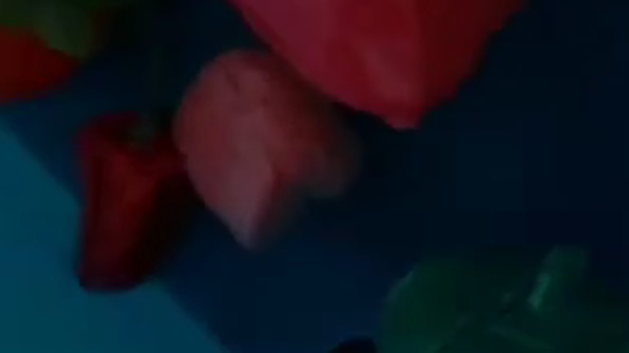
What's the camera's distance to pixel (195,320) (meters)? About 0.134 m from the camera.
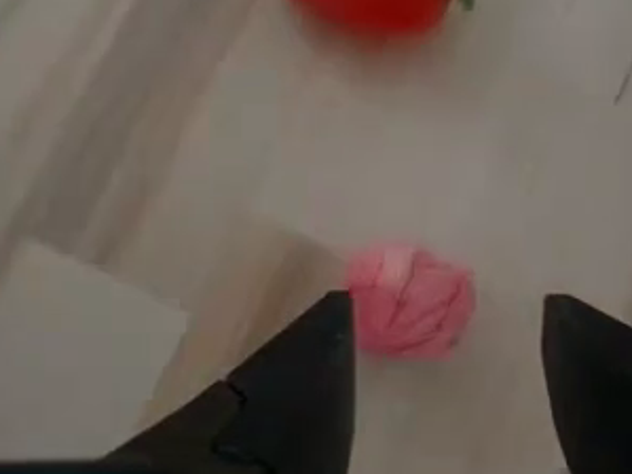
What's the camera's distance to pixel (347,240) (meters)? About 0.162 m from the camera.
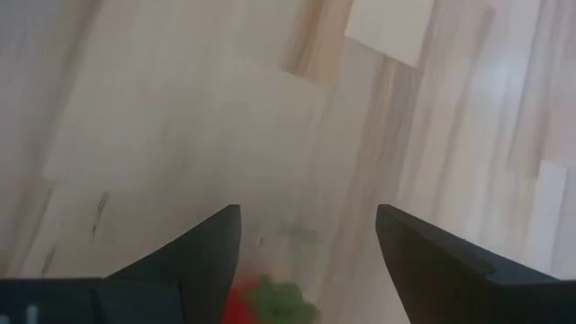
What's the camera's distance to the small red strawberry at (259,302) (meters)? About 0.119 m from the camera.
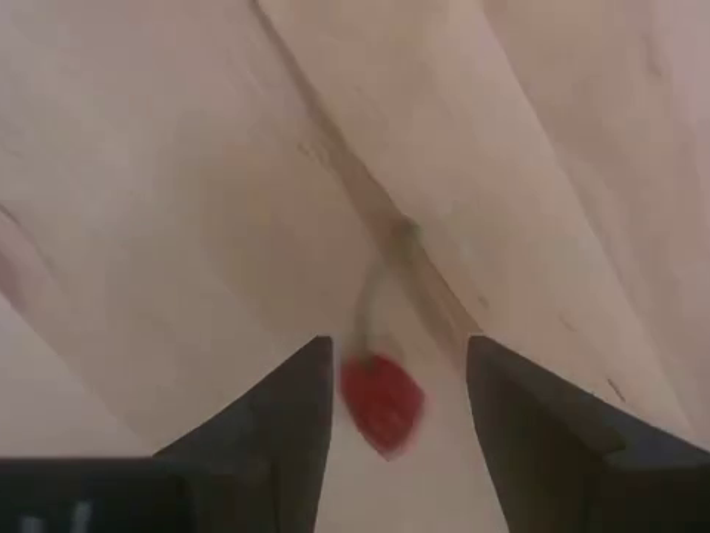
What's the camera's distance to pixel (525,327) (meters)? About 0.144 m from the camera.
